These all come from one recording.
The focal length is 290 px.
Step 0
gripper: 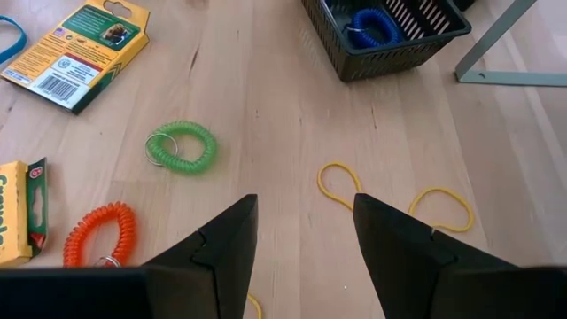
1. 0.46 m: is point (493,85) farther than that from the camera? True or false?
False
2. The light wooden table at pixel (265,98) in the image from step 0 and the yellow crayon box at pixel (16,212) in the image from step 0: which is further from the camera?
The light wooden table
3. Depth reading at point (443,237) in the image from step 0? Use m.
0.070 m
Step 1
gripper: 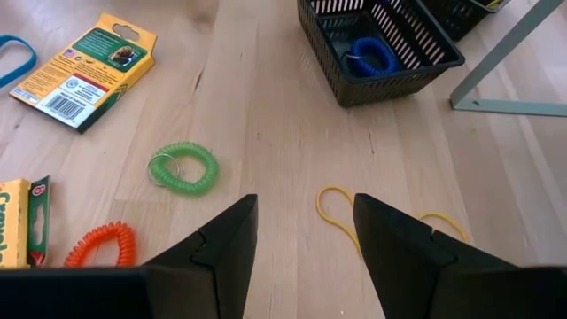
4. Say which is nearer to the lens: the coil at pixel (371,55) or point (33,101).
Point (33,101)
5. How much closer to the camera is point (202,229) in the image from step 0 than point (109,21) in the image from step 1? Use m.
0.207 m
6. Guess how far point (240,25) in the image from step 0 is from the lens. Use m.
0.290 m
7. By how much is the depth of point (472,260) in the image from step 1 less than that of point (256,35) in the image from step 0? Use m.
0.226 m
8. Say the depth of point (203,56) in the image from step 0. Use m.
0.269 m
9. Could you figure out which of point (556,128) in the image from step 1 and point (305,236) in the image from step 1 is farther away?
Point (556,128) in the image from step 1
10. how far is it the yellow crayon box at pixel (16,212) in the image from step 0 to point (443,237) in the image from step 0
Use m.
0.245 m
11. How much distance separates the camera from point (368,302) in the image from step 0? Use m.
0.190 m
